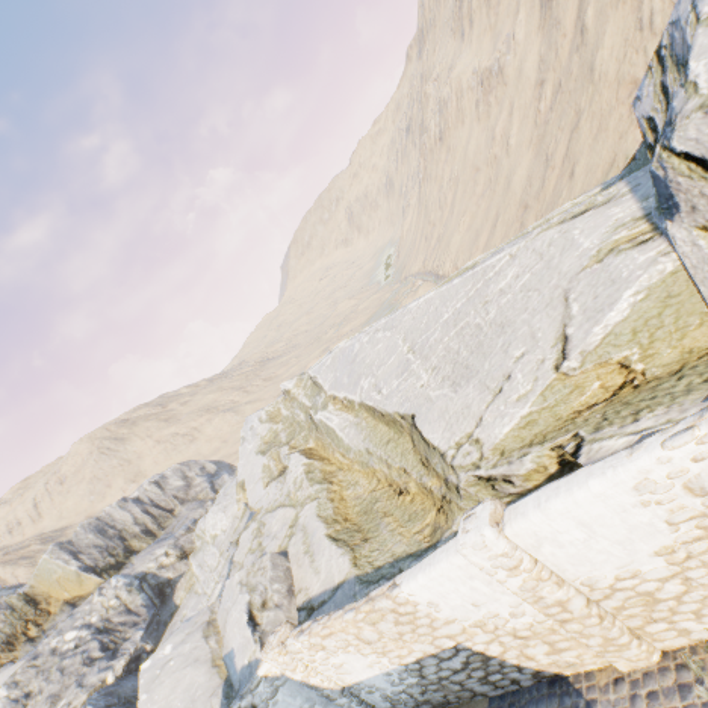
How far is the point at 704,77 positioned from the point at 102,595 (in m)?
29.7

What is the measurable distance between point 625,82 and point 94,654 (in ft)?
136

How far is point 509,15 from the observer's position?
57257mm

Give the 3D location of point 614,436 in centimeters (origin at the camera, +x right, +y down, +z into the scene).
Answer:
(367, 116, 638)

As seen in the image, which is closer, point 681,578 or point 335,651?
point 681,578

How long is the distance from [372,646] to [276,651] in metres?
2.37

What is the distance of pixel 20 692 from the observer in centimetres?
2036

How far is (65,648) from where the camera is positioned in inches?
876

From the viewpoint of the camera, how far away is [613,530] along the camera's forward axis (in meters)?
5.35

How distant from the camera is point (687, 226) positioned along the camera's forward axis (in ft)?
18.9

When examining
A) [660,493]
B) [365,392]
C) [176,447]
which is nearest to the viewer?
[660,493]

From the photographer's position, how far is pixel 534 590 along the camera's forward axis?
6.16 meters

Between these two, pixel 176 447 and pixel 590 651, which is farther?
pixel 176 447

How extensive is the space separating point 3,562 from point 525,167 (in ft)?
242

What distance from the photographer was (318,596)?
38.6 feet

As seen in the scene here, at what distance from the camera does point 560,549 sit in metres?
5.79

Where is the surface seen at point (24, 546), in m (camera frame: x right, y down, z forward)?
(-41.07, 24.57, 65.40)

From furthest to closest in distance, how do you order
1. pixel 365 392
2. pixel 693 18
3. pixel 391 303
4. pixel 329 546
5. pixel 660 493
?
pixel 391 303 → pixel 365 392 → pixel 329 546 → pixel 693 18 → pixel 660 493

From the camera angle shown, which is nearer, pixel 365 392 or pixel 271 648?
pixel 271 648

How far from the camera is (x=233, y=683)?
476 inches

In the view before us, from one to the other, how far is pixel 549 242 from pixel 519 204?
36.3 meters

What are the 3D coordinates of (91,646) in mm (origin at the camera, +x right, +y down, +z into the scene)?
(-11152, 12668, 21824)

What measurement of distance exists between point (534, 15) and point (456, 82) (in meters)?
18.8
